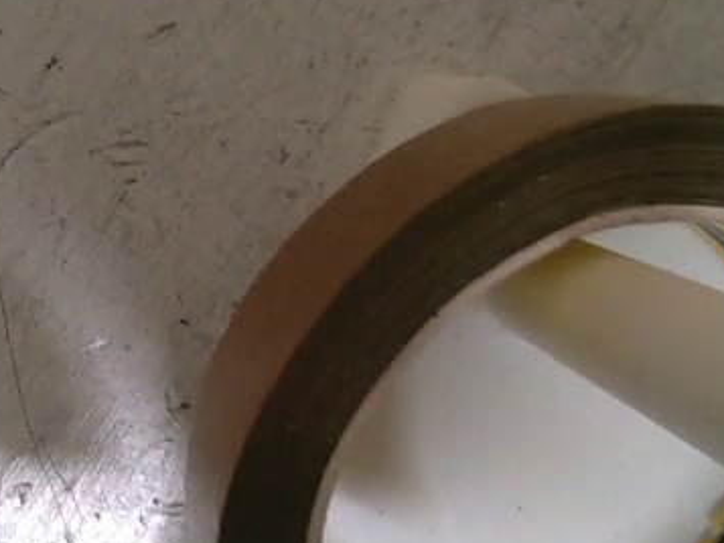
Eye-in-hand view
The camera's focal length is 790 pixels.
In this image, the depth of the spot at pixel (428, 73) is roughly 109 mm.
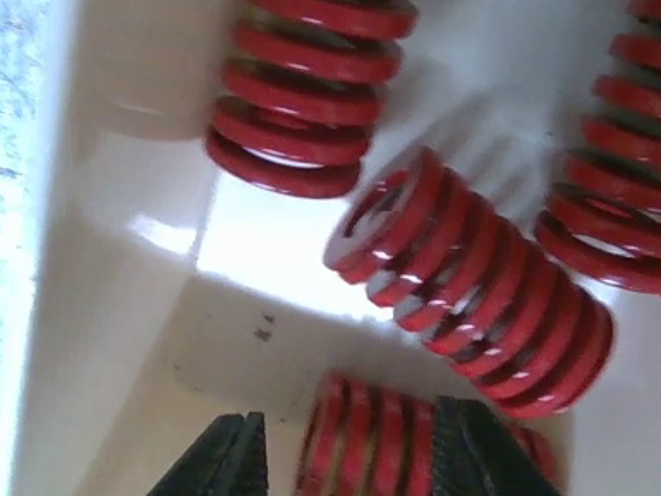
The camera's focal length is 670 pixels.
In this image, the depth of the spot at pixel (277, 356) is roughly 163 mm.
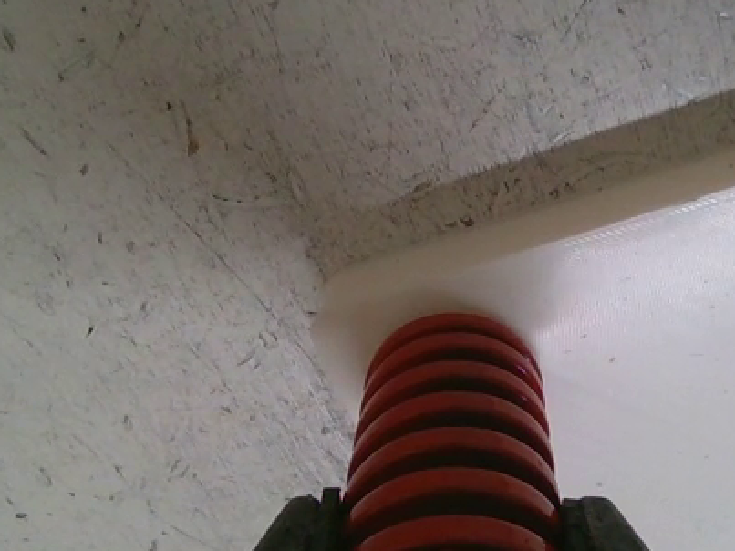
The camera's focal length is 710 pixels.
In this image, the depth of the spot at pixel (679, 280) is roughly 111 mm.
